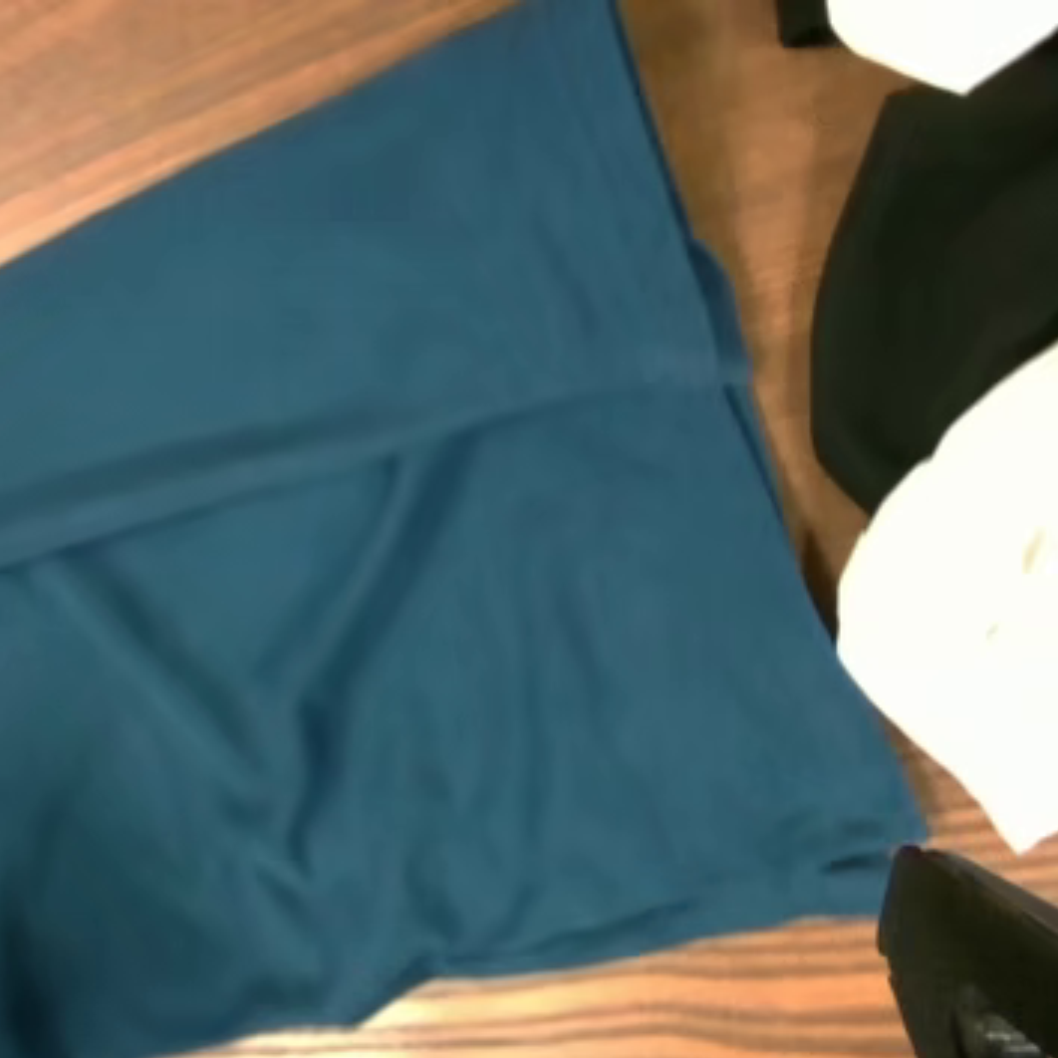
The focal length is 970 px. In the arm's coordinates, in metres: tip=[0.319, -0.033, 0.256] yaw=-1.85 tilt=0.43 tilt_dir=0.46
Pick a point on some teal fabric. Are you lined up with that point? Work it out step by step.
Teal fabric: at (231, 584)
Where the gripper would land: (660, 551)
Offset right in the image ~ -0.176 m
Offset up in the image ~ -0.024 m
Image right, in the arm's axes = (cos(yaw), sin(yaw)) = (cos(-1.85), sin(-1.85)) = (-0.276, -0.961)
Image up, in the arm's axes = (-sin(yaw), cos(yaw)) = (0.961, -0.276)
Move = offset right * image right + offset up * image up = -0.176 * (-0.276, -0.961) + (-0.024) * (0.961, -0.276) = (0.026, 0.176) m
New position = tip + move = (0.319, -0.033) + (0.026, 0.176) = (0.345, 0.143) m
Length of the move = sqrt(0.026**2 + 0.176**2) = 0.178 m
Lined up (within 0.02 m)? 0.178 >= 0.02, so no
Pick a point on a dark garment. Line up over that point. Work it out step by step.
Dark garment: at (1035, 183)
Where the gripper would land: (660, 551)
Offset right in the image ~ 0.101 m
Offset up in the image ~ 0.111 m
Image right, in the arm's axes = (cos(yaw), sin(yaw)) = (cos(-1.85), sin(-1.85)) = (-0.276, -0.961)
Image up, in the arm's axes = (-sin(yaw), cos(yaw)) = (0.961, -0.276)
Move = offset right * image right + offset up * image up = 0.101 * (-0.276, -0.961) + 0.111 * (0.961, -0.276) = (0.079, -0.128) m
New position = tip + move = (0.319, -0.033) + (0.079, -0.128) = (0.398, -0.161) m
Length of the move = sqrt(0.079**2 + (-0.128)**2) = 0.150 m
Lined up already (within 0.02 m)? 0.150 >= 0.02, so no
